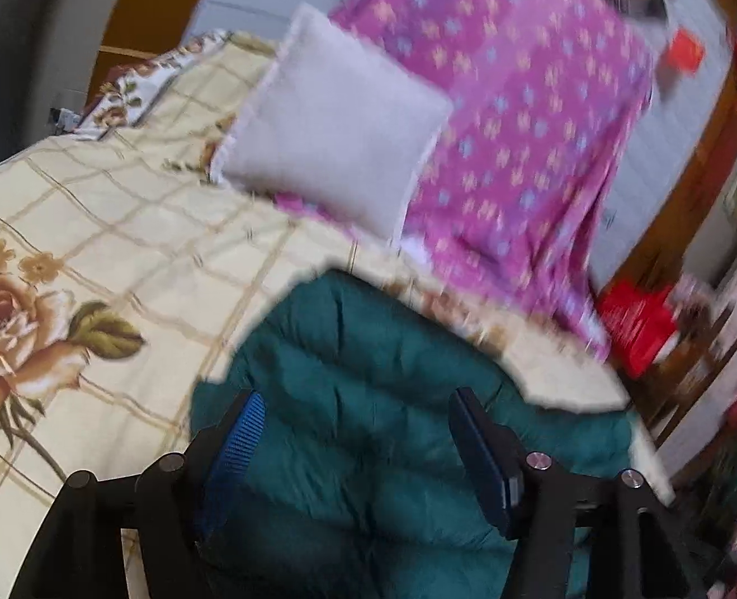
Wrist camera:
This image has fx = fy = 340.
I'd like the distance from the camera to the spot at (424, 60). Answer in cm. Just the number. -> 66.9
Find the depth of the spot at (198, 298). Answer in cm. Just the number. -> 31.7
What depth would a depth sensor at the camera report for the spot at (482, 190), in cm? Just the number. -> 86.3
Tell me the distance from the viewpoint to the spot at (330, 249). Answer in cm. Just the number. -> 53.0
